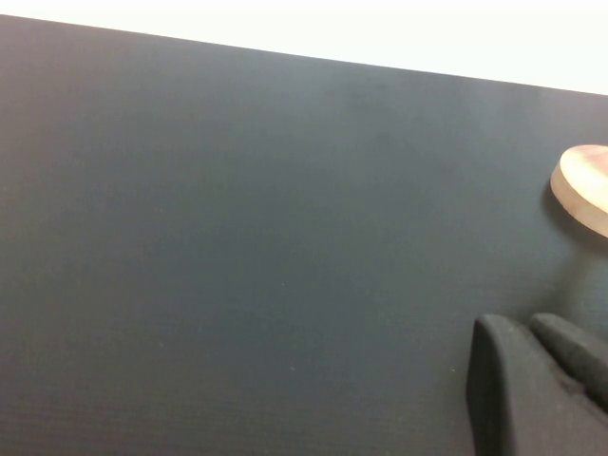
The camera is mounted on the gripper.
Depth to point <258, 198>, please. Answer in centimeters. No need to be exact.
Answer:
About 37 centimeters.
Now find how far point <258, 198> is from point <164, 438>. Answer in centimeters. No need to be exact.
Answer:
I get 17 centimeters.
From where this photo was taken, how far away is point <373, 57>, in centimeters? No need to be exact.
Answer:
It's 57 centimeters away.
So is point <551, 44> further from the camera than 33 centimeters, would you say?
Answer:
Yes
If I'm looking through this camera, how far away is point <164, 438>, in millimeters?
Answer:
It's roughly 238 millimeters from the lens.
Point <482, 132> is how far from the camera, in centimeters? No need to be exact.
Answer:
Point <482, 132> sits about 47 centimeters away.
